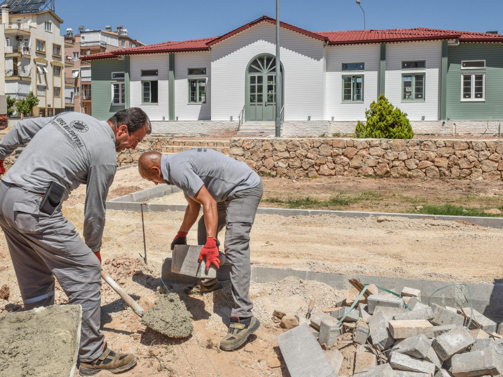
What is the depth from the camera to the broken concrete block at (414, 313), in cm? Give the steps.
Opposite edges: (393, 317), (433, 316)
True size across the view ≈ 29.4 cm
Apparent size = sqrt((433 - 393)^2 + (317 - 316)^2) = 40 px
Focal length ≈ 490 px
Distance = focal length * true size / apparent size = 490 * 29.4 / 40 = 360.1 cm
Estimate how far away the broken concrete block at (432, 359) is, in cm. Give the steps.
Opposite edges: (426, 354), (442, 365)
True size across the view ≈ 12.6 cm
Apparent size = sqrt((442 - 426)^2 + (365 - 354)^2) = 19 px
Distance = focal length * true size / apparent size = 490 * 12.6 / 19 = 324.9 cm
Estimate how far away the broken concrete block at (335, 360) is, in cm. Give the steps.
Opposite edges: (326, 350), (338, 374)
True size across the view ≈ 18.4 cm
Apparent size = sqrt((338 - 326)^2 + (374 - 350)^2) = 27 px
Distance = focal length * true size / apparent size = 490 * 18.4 / 27 = 333.9 cm
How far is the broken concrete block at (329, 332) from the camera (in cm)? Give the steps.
Opposite edges: (327, 316), (327, 347)
True size across the view ≈ 22.4 cm
Apparent size = 347 - 316 = 31 px
Distance = focal length * true size / apparent size = 490 * 22.4 / 31 = 354.1 cm
